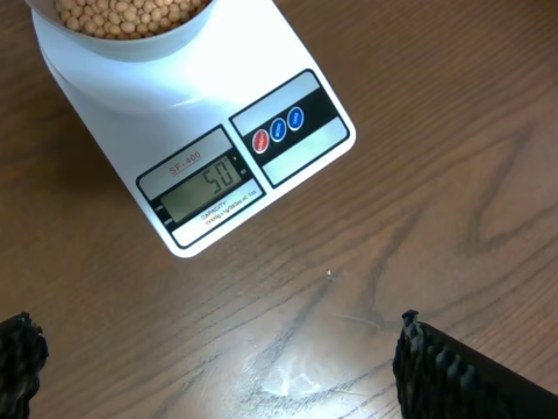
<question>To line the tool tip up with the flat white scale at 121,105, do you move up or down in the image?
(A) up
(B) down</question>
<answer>A</answer>
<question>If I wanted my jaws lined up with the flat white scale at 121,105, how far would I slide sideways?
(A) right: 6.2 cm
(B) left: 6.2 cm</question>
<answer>B</answer>
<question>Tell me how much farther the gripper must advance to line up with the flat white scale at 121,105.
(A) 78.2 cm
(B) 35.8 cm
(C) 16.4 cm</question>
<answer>C</answer>
